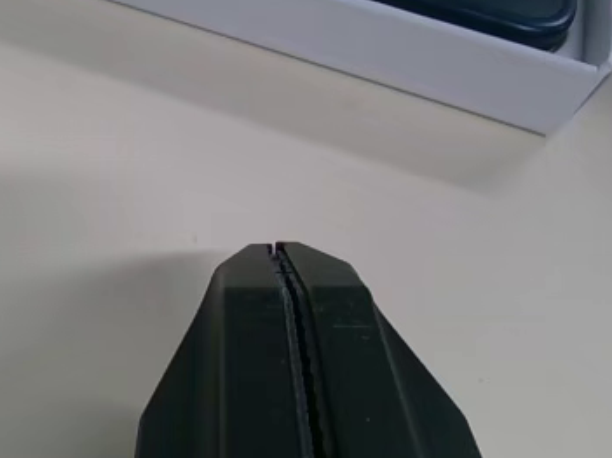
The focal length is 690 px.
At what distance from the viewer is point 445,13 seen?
0.465 ft

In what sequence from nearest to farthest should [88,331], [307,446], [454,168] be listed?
[307,446] → [88,331] → [454,168]

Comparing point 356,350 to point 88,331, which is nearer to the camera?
point 356,350

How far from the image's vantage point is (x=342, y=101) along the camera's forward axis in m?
0.151

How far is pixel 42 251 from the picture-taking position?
0.381ft

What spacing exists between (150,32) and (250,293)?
3.53 inches

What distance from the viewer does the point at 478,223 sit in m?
0.144

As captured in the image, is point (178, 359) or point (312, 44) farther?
point (312, 44)

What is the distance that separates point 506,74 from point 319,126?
0.039 m

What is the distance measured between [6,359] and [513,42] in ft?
0.375

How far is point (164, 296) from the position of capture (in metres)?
0.118

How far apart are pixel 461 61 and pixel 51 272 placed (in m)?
0.092

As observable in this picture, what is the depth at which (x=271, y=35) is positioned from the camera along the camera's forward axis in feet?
0.486

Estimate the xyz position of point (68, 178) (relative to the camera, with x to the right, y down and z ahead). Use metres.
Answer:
(-0.044, -0.009, 0.125)

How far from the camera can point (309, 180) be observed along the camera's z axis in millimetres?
139

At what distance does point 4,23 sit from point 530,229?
11.8 centimetres

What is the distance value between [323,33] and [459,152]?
39 mm

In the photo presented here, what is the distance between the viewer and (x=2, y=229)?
0.116 meters

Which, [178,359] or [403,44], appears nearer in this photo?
[178,359]

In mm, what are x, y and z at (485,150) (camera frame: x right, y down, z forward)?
(38, -17, 154)

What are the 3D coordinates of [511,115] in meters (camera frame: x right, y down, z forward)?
(0.044, -0.025, 0.156)

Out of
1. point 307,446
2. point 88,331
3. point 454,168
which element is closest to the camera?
point 307,446

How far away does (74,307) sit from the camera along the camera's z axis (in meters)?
0.113
